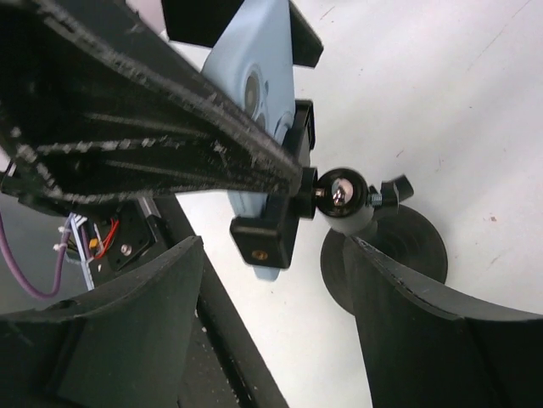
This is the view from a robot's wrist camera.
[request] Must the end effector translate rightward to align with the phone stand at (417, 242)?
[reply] Yes.
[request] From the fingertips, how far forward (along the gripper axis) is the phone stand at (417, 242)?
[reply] 8.1 centimetres.
